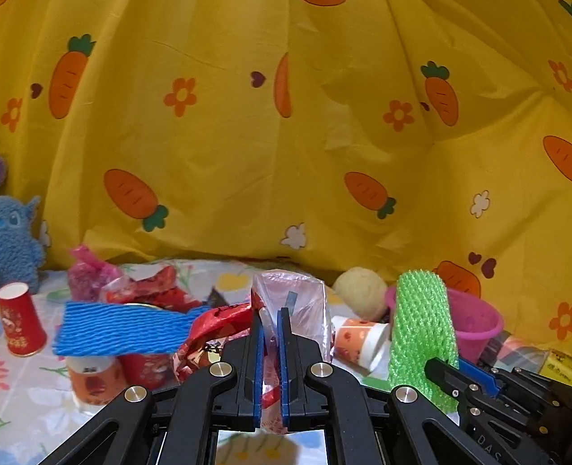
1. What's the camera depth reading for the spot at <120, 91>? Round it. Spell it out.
Sixteen inches.
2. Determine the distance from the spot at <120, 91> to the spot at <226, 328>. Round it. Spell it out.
Twenty-one inches.
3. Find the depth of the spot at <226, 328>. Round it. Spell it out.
Five inches.
